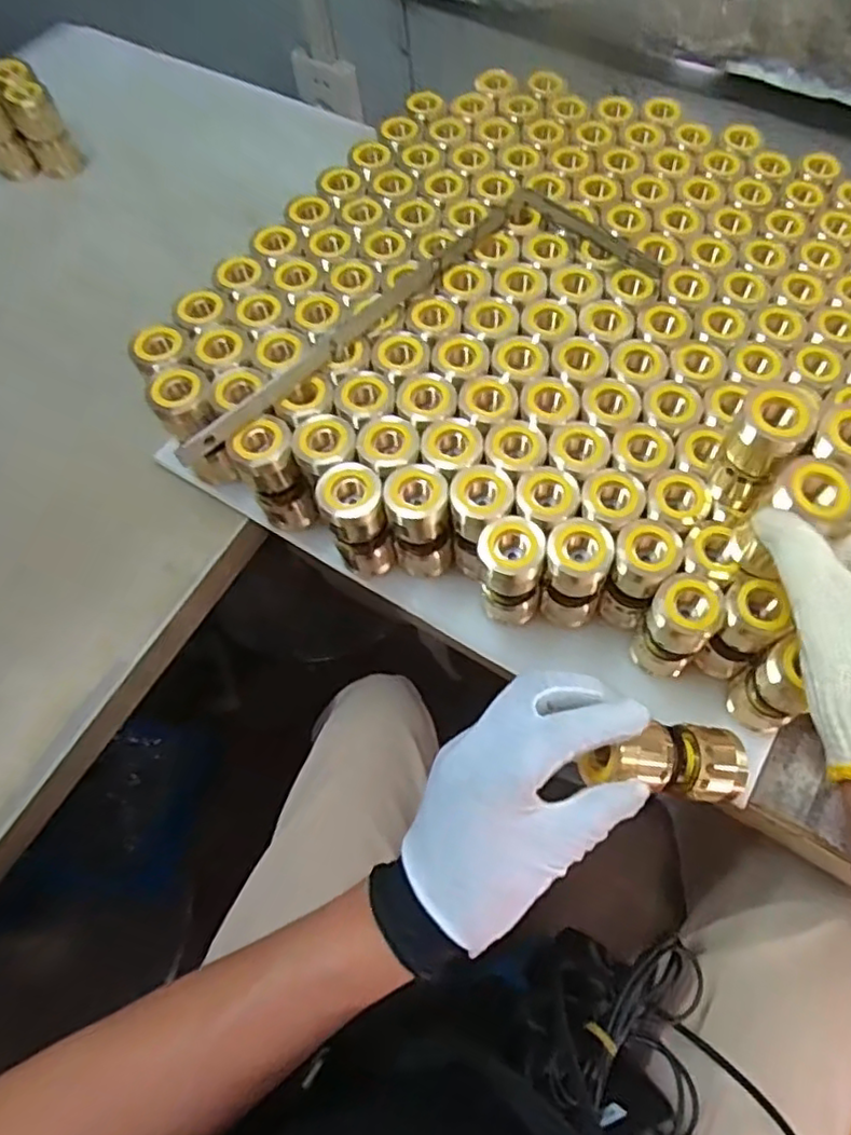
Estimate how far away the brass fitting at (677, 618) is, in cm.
43.9
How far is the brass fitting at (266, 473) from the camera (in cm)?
47.8
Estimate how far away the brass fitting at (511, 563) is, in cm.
45.1
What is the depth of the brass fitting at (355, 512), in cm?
46.2
